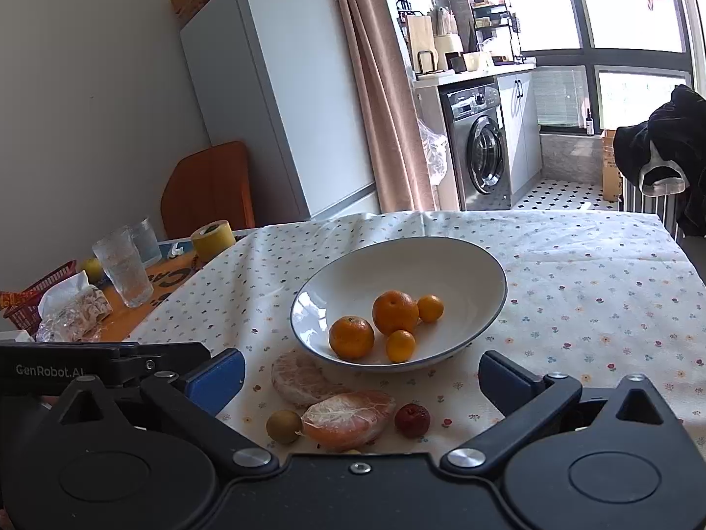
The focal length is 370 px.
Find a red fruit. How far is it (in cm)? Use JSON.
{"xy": [413, 419], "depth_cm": 23.5}
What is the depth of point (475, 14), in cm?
221.9
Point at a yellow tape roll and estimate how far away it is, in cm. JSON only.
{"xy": [214, 238], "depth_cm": 62.4}
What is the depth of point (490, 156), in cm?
188.0
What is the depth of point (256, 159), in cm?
119.0
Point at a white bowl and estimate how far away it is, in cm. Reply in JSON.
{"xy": [456, 271], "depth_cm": 37.6}
